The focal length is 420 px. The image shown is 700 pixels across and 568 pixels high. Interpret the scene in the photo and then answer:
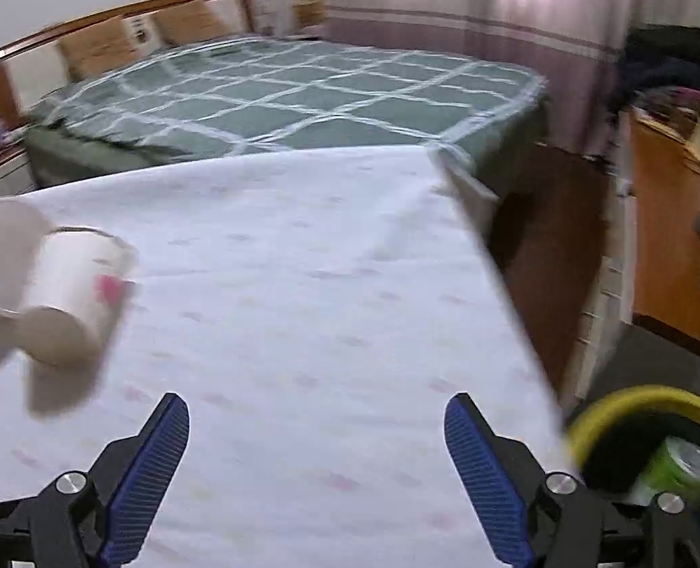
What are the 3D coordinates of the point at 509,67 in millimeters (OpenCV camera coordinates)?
(817, -1080, 1772)

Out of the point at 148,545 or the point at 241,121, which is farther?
the point at 241,121

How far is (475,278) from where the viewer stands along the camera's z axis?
0.28 m

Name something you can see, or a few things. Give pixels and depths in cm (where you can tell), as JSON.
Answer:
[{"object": "sheet", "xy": [320, 271], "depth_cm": 28.1}, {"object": "green can", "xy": [671, 471]}, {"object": "wooden desk", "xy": [671, 231]}]

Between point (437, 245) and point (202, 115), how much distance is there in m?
1.13

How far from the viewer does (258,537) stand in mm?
149

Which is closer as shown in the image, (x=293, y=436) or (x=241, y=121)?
(x=293, y=436)

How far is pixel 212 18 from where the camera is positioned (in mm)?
2165

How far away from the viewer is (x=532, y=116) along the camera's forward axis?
148.9 cm

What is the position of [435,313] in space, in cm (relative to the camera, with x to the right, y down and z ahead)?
(5.3, 1.8, 25.2)

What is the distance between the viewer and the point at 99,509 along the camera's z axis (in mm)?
60

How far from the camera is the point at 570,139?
91.04 inches

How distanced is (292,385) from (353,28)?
10.625 feet

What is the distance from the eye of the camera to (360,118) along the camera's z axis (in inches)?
41.43

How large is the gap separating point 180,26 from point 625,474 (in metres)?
2.79

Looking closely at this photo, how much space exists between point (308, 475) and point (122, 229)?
278mm

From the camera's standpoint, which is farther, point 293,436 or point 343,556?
point 293,436

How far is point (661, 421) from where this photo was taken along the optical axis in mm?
251
